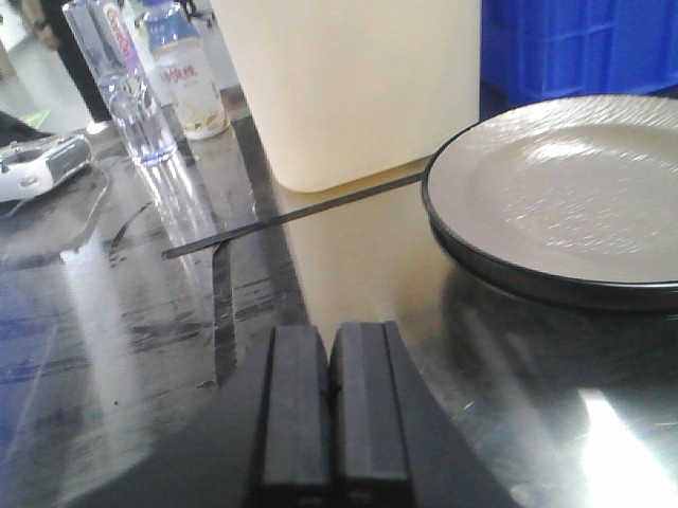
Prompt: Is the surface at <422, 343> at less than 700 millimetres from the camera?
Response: yes

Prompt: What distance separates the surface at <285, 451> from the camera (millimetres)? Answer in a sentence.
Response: The surface at <285, 451> has a depth from the camera of 77 millimetres.

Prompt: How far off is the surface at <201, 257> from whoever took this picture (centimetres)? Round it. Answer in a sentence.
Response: Measured from the camera, the surface at <201, 257> is 48 centimetres away.

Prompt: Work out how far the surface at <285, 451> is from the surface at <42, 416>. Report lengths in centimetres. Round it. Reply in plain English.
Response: Straight-line distance, the surface at <285, 451> to the surface at <42, 416>: 36 centimetres.

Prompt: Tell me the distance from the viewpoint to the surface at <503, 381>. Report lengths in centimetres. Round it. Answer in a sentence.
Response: The surface at <503, 381> appears at a camera distance of 31 centimetres.

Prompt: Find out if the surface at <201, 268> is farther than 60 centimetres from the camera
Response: no

